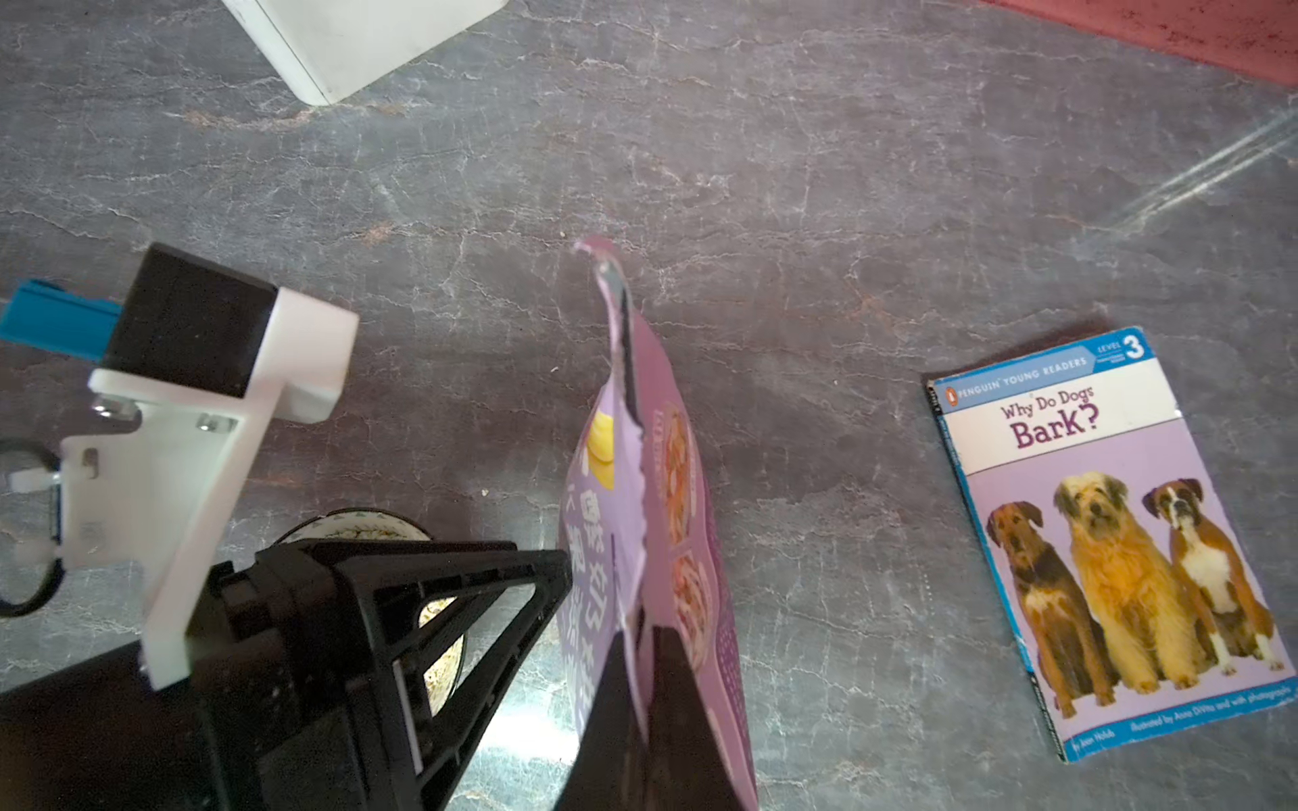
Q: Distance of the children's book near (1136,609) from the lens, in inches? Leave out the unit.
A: 11.4
